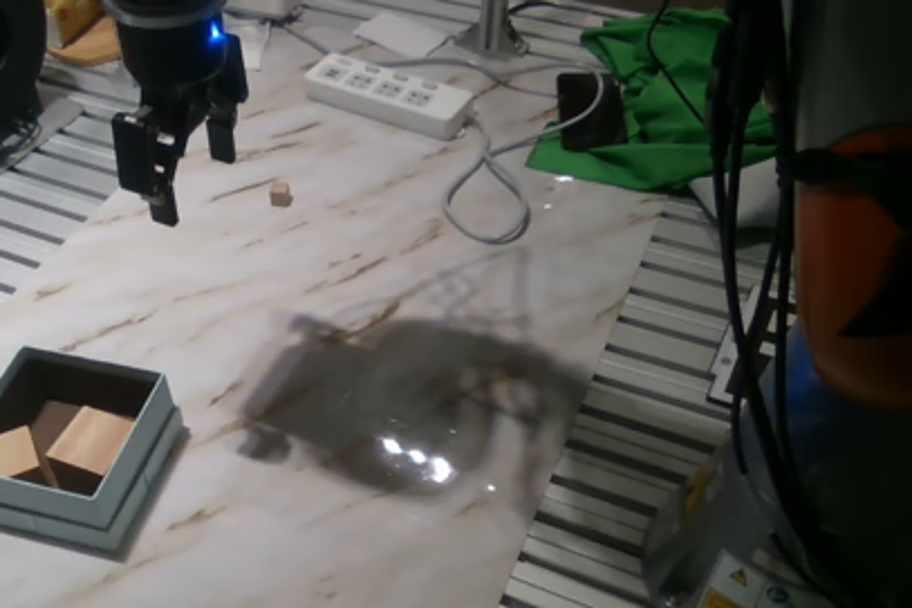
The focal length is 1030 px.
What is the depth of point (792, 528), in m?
0.68
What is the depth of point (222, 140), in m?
0.85
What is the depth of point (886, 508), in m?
0.66
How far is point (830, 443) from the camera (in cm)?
66.5
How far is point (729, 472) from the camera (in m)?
0.71
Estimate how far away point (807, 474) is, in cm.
66.7
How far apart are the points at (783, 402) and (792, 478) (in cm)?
5.1
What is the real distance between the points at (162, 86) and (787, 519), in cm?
52.1
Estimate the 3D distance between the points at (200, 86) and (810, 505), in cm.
52.1
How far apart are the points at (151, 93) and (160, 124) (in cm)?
3.3
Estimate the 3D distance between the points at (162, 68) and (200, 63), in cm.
2.7
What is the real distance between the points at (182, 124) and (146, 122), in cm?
4.1
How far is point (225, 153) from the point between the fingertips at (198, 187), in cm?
4.3
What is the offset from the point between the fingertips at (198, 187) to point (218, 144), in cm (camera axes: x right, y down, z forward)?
1.5, -3.9, 1.6
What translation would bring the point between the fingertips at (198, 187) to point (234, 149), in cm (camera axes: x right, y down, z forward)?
2.8, -3.4, 1.3
